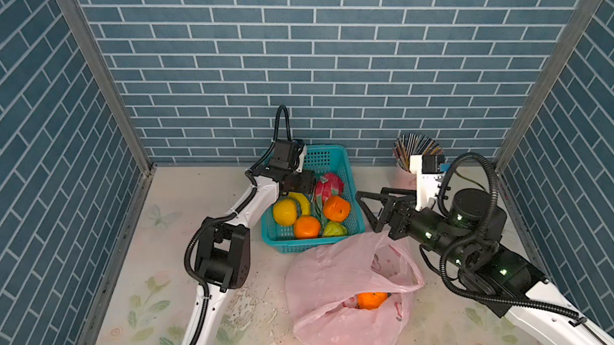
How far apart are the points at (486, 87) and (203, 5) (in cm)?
78.3
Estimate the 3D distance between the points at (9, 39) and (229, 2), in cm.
44.4
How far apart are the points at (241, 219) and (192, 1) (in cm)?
54.3
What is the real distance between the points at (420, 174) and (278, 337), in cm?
52.6
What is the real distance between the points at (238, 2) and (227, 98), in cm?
27.6
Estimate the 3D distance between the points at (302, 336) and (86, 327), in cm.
56.9
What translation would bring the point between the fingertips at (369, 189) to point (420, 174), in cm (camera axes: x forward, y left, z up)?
-8.1, -6.8, 2.3
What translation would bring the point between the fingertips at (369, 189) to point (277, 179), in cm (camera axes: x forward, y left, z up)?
17.1, 18.2, 2.8
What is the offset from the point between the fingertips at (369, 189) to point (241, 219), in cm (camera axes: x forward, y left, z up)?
4.7, 24.2, -5.8
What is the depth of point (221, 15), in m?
0.894
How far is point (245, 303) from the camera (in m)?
0.928
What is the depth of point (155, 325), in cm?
89.2
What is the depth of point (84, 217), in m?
0.937
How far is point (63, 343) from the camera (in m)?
0.861
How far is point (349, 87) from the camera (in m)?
1.039
